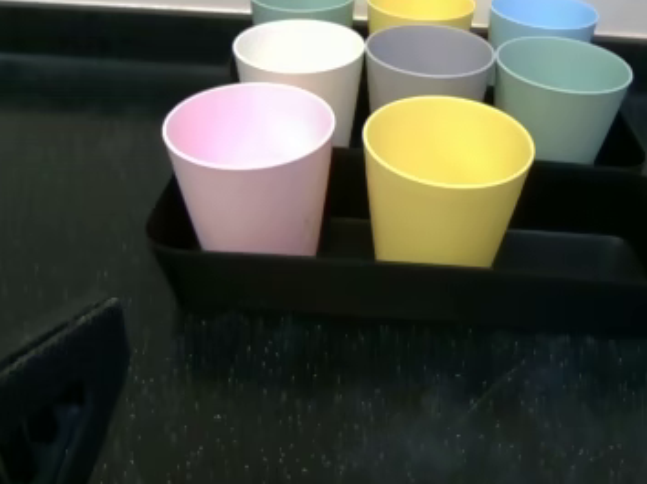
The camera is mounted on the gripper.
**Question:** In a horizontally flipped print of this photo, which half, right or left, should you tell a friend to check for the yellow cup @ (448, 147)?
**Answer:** left

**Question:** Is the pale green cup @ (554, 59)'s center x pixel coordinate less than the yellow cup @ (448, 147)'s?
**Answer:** no

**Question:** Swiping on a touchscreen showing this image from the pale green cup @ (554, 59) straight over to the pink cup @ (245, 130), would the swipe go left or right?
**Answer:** left

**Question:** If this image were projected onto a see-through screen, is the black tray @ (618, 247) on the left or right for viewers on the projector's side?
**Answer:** right

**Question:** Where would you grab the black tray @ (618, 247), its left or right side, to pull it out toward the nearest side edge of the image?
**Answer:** right

